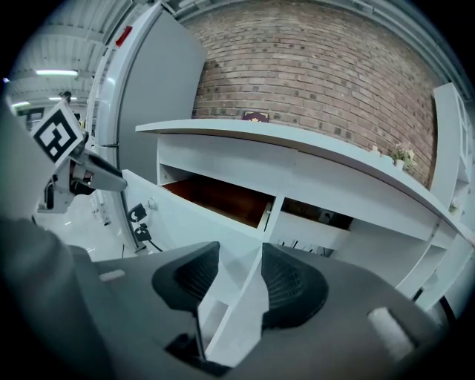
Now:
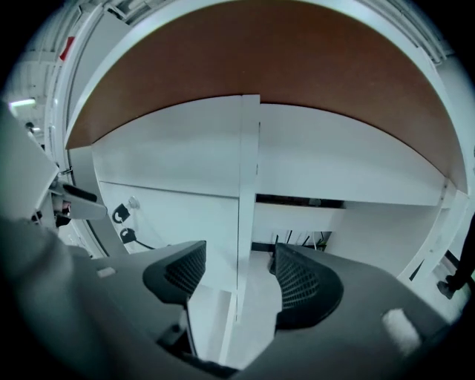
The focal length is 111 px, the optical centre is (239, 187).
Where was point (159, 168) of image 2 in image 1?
[234, 171]
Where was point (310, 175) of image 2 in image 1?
[313, 191]
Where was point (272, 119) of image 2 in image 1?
[300, 161]
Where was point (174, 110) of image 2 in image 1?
[253, 145]
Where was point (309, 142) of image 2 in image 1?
[316, 175]
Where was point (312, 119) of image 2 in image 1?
[320, 164]
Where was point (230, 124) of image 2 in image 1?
[281, 160]
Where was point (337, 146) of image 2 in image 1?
[330, 179]
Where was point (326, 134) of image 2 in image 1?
[325, 172]
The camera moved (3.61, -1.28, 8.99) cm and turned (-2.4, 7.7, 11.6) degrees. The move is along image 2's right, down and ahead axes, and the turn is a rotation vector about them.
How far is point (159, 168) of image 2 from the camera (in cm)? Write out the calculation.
Same point in image 1: (234, 171)
Lens distortion: too large to triangulate
Depth by eye ≈ 9.2 cm
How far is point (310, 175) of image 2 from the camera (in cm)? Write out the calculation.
Same point in image 1: (313, 191)
Lens distortion: too large to triangulate
Depth by eye ≈ 8.1 cm
